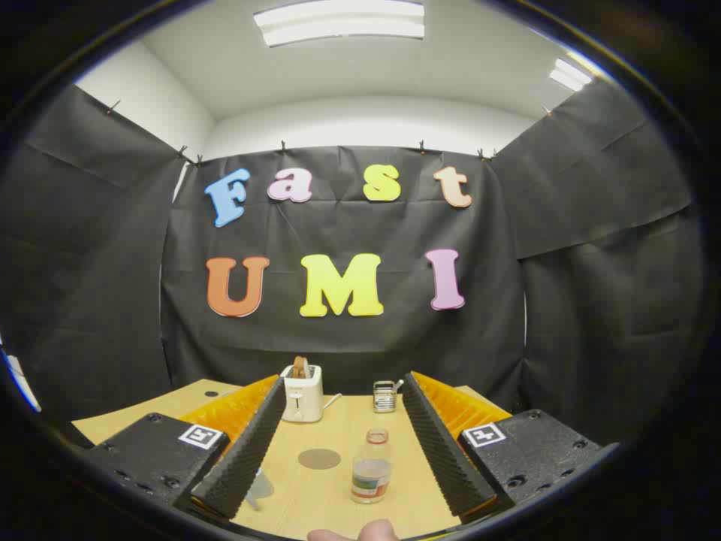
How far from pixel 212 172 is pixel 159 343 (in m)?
1.253

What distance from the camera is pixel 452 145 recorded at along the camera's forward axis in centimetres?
141.0

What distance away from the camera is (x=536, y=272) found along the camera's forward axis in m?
0.937

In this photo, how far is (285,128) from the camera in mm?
1635

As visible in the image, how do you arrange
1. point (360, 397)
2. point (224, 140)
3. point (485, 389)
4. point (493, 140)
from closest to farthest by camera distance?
point (360, 397)
point (485, 389)
point (493, 140)
point (224, 140)

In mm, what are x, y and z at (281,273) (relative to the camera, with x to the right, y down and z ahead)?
(-354, 16, 1064)

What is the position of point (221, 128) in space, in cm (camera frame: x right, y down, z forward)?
(-135.7, -167.8, 177.6)

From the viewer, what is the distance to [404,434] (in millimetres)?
517

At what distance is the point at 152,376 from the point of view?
2.575 ft

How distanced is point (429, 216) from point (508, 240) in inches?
16.89

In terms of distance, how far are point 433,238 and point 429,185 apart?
360 mm

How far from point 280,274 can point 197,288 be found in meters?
0.466

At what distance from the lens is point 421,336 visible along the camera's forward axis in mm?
970

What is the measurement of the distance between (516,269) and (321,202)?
1.038m

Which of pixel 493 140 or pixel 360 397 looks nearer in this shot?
pixel 360 397

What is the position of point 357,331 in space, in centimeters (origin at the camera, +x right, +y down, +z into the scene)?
(-0.9, 28.4, 97.2)

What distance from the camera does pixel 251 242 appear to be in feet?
3.681

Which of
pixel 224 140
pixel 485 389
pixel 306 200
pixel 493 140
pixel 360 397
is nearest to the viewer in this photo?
pixel 360 397

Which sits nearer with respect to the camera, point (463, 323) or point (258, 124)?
point (463, 323)

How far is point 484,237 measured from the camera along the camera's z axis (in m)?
1.097

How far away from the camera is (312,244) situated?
111.3 centimetres

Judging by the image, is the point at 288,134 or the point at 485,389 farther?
the point at 288,134

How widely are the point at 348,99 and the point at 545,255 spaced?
83.49 inches
